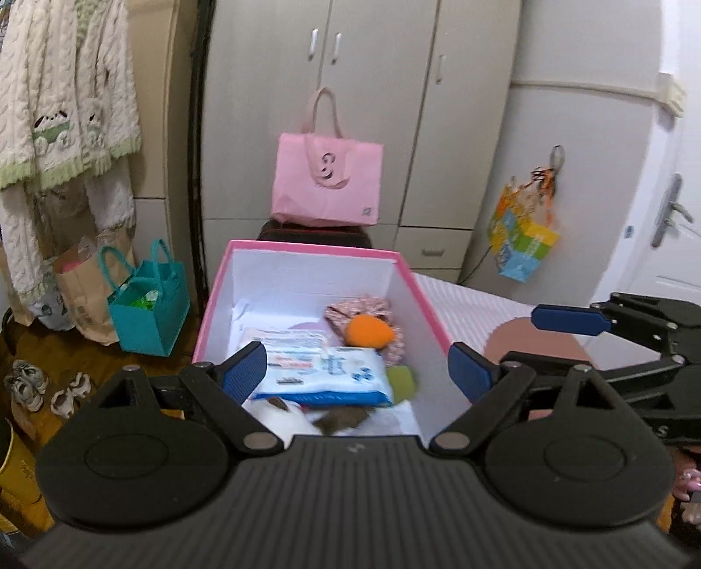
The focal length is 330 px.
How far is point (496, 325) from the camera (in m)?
0.483
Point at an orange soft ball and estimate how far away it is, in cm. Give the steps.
Pixel: (366, 331)
Opposite edges: (345, 328), (394, 334)
Apparent size = sqrt((394 - 345)^2 + (334 - 328)^2) = 49 px
Real size ≈ 5.2 cm
Distance = focal length * real size / apparent size = 330 * 5.2 / 49 = 35.0 cm
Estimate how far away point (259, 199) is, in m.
1.015
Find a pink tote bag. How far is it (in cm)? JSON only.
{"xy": [327, 180], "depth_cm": 92.1}
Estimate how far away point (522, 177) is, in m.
1.000
